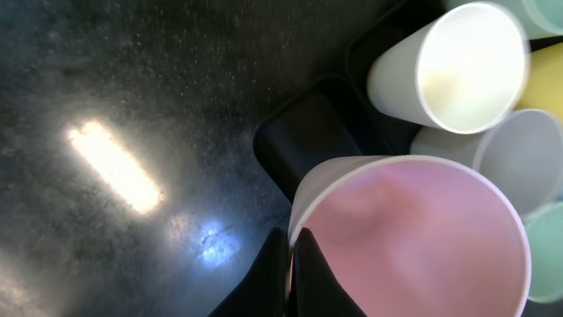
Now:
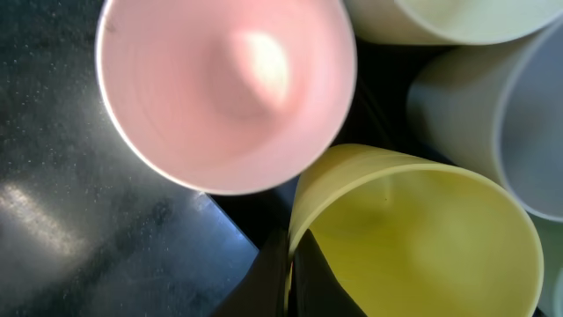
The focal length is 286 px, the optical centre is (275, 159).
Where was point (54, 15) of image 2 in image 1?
[179, 98]
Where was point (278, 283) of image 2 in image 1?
on the gripper
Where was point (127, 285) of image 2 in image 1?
[209, 299]
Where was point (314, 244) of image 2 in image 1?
on the gripper
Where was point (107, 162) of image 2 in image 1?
[205, 202]
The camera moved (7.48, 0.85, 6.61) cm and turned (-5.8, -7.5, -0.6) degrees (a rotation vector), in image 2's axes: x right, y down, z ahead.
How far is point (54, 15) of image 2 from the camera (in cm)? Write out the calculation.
In image 1: (179, 98)
Lens distortion: small
Without the rotation = (179, 98) rotated by (5.8, 7.5, 0.6) degrees = (218, 69)
Shift in x = 218 - 54 = 164 px
Pixels from centre = 218 - 275 = -57 px
Depth = (focal length * move right - pixels from centre * move ahead) / shift = (286 * 7.48 - (-57) * 6.61) / 164 = (2139.28 - (-376.77)) / 164 = 2516.05 / 164 = 15.3 cm
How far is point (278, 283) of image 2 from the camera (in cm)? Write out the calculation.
In image 1: it moves with the camera, so can't triangulate
Depth ≈ 6.7 cm
